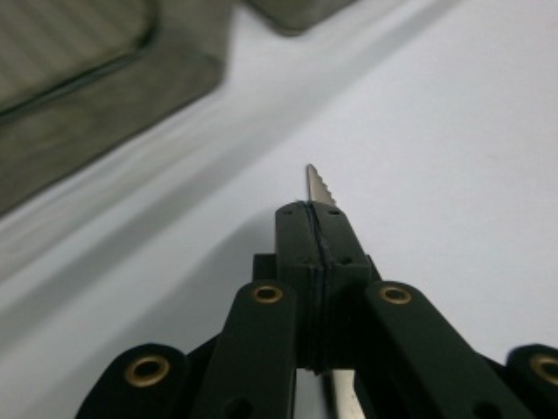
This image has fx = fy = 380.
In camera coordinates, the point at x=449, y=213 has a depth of 13.3 cm.
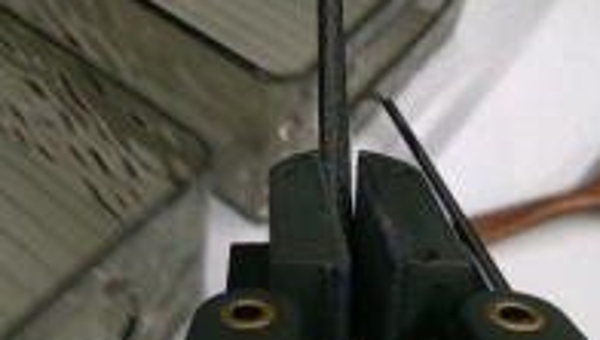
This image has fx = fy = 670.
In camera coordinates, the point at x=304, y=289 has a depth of 7.8 cm.
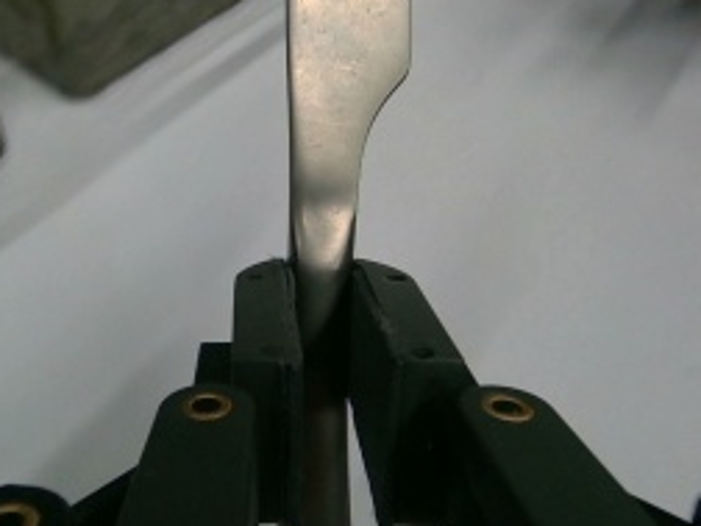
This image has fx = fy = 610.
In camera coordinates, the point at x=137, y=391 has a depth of 16.3 cm.
